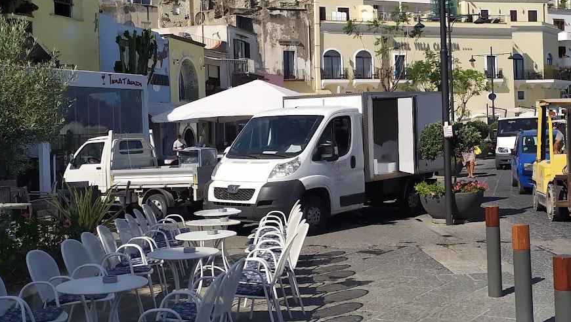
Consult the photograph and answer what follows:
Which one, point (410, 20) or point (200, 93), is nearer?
point (200, 93)

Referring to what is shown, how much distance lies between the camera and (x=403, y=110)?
53.3 ft

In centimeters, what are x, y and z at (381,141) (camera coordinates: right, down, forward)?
(194, -39, 1657)

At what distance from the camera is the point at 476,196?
14.6 m

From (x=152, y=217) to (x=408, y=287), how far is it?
351cm

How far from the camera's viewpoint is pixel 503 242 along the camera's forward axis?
1222 centimetres

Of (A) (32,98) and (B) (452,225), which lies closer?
(A) (32,98)

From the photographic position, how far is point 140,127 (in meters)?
20.0

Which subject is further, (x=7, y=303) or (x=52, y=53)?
(x=52, y=53)

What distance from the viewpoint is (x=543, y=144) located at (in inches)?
657

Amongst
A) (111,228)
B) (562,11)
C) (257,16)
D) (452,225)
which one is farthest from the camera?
(562,11)

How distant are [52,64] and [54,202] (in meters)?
2.33

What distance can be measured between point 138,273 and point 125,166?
1027cm

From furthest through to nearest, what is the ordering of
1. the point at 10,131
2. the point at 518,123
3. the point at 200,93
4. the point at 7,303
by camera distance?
the point at 200,93
the point at 518,123
the point at 10,131
the point at 7,303

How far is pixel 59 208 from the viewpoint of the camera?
11.1m

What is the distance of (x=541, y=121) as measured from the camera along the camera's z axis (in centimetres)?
1579

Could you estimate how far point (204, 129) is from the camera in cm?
4067

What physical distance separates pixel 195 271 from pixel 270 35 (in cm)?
4571

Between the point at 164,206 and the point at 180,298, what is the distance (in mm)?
7364

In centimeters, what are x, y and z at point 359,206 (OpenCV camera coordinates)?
(139, 83, 1540)

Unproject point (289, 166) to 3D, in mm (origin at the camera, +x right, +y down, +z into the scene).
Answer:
(79, 92, 14033)

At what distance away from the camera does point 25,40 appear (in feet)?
32.0

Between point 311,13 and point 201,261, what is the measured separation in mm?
48271
